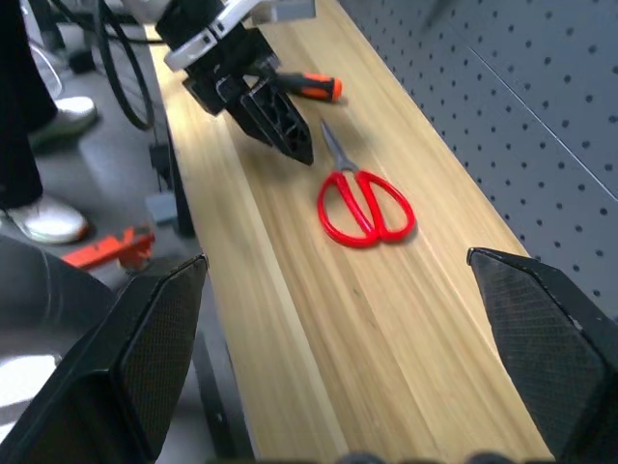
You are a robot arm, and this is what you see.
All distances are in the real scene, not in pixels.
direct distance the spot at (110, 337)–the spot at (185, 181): 28.4 cm
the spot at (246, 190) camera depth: 33.7 cm
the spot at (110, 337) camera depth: 6.4 cm
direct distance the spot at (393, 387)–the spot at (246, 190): 19.7 cm
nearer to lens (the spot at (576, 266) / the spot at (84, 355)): the spot at (84, 355)
